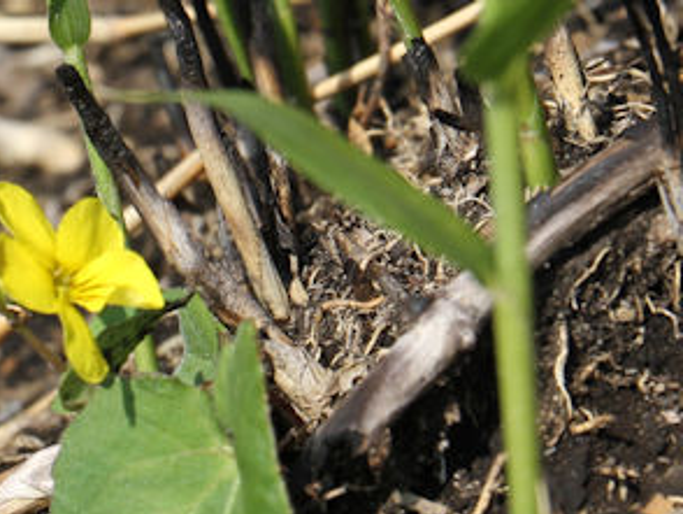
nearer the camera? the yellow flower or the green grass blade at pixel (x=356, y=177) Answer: The green grass blade
